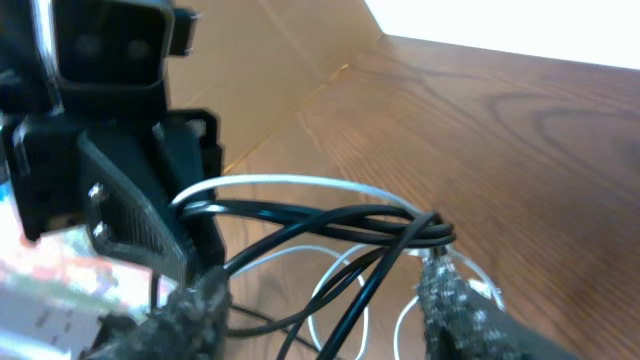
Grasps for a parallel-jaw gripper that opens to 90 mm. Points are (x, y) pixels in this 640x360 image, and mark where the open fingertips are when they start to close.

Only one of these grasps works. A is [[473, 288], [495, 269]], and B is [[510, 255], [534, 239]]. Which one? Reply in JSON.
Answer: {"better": "A", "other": "misses"}

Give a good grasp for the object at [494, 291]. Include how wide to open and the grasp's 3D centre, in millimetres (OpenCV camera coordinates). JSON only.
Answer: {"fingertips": [[473, 287], [497, 271]], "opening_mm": 29, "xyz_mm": [173, 104, 332]}

